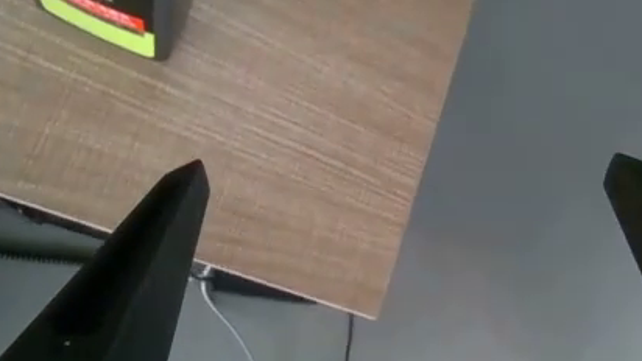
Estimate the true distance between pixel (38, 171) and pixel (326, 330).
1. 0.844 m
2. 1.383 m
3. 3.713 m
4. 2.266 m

1.

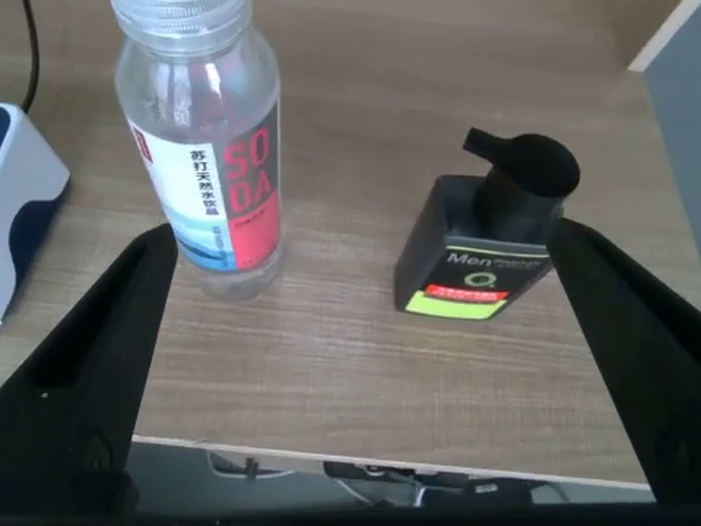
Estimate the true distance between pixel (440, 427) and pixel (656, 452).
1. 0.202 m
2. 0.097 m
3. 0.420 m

1.

